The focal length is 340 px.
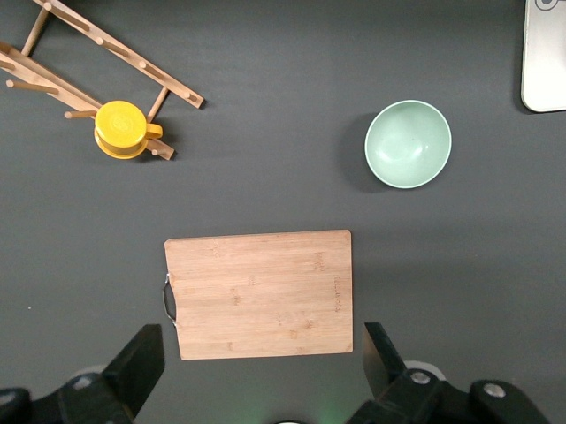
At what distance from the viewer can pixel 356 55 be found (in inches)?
21.78

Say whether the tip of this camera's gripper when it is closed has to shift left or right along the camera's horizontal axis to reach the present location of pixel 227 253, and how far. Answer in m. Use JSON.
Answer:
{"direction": "left", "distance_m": 0.093}

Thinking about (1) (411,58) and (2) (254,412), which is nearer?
(1) (411,58)

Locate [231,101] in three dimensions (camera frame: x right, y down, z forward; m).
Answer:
(-0.091, -0.191, 0.569)

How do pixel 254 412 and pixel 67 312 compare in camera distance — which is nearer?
pixel 67 312

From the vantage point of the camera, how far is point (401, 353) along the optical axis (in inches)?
26.13

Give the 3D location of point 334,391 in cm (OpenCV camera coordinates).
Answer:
(9.8, 35.2, 68.1)

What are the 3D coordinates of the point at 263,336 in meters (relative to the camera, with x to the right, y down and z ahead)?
(-0.042, 0.229, 0.644)

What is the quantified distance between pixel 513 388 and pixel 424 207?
542 millimetres

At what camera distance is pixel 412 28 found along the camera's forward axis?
1.788ft

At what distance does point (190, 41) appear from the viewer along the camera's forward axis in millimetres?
550

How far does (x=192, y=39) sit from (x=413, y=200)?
45.9cm

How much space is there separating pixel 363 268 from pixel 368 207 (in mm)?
114

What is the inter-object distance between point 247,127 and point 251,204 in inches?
5.19

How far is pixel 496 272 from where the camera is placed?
24.73 inches

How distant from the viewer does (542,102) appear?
1.840ft

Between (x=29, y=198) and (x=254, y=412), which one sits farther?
(x=254, y=412)

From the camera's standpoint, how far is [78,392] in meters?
0.100

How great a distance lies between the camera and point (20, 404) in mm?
96

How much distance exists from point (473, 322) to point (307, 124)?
48.8 cm

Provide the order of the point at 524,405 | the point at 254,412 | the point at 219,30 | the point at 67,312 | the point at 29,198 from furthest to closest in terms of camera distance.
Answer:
the point at 254,412
the point at 67,312
the point at 29,198
the point at 219,30
the point at 524,405

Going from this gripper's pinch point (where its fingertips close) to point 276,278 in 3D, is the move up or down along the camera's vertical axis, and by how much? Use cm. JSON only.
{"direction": "down", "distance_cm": 5.1}

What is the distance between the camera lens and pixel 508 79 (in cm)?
56.0

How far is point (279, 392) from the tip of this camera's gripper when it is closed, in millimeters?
595

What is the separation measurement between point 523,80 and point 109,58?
0.678 metres

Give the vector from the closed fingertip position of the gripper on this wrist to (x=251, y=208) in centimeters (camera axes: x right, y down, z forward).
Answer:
(-5.0, -7.4, 44.3)

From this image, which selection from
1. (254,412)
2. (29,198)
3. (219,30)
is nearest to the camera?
(219,30)
